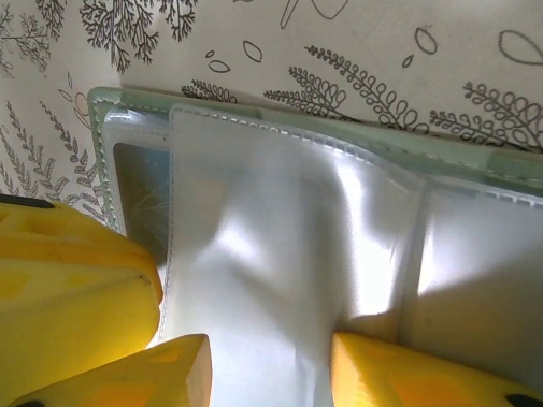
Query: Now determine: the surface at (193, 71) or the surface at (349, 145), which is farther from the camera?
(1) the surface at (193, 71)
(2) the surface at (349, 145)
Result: (1) the surface at (193, 71)
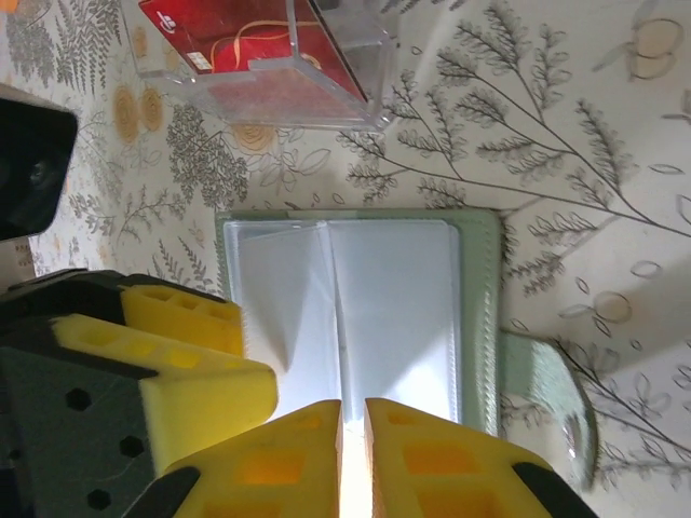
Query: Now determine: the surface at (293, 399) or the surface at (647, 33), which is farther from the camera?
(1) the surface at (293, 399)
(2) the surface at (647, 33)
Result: (1) the surface at (293, 399)
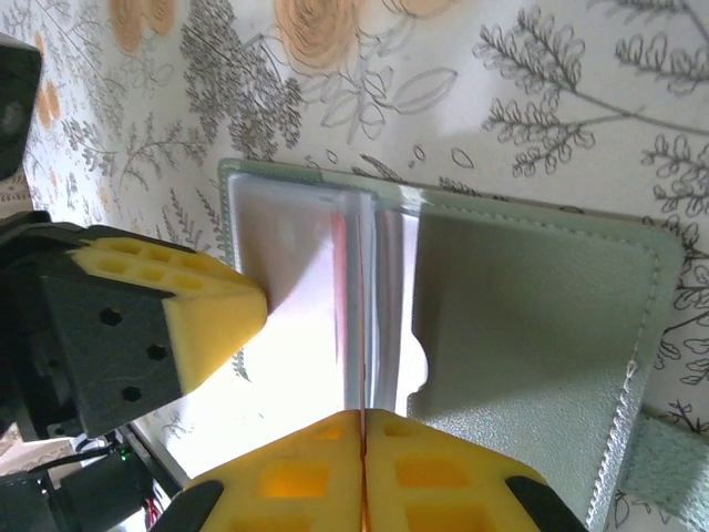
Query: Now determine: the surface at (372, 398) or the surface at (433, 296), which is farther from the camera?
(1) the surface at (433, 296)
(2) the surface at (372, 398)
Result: (2) the surface at (372, 398)
